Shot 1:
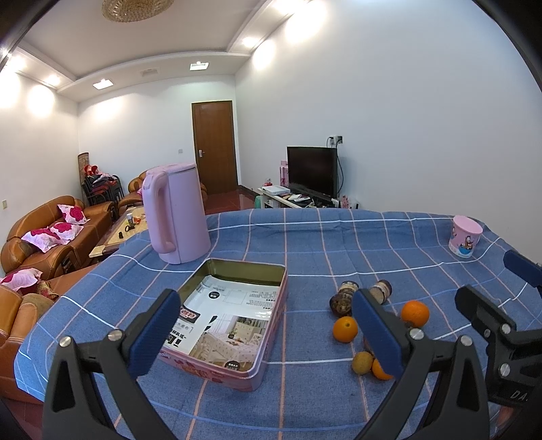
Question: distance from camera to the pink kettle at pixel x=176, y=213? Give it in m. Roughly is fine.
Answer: 0.40

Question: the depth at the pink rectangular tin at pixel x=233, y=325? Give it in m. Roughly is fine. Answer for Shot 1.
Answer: 0.28

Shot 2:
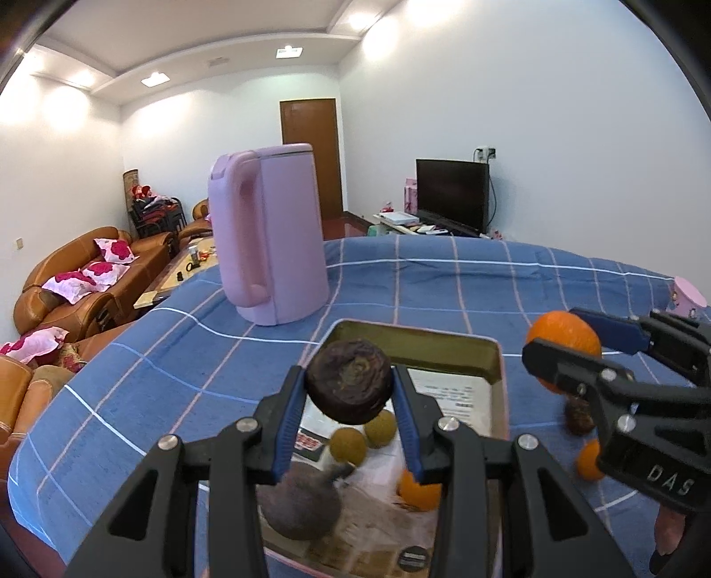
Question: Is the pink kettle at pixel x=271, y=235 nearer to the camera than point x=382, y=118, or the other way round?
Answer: pink kettle at pixel x=271, y=235

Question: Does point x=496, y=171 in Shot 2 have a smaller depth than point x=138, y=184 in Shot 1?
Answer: yes

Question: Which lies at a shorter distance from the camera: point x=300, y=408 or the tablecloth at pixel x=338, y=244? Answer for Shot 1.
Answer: point x=300, y=408

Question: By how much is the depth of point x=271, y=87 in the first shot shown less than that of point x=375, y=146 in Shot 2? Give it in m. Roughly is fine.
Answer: 0.41

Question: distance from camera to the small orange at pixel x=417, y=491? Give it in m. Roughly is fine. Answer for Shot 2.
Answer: 0.12

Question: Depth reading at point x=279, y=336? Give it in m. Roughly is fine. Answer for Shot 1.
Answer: 0.26

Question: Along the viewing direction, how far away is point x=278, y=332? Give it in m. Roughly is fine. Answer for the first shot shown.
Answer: 0.26

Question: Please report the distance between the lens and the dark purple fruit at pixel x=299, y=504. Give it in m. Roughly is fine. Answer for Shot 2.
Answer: 0.10

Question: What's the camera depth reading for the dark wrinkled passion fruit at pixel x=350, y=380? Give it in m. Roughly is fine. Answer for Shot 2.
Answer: 0.11

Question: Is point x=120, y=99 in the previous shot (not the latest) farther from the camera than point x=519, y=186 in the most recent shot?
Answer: yes

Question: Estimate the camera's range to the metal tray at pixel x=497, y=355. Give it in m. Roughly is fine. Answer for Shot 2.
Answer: 0.19

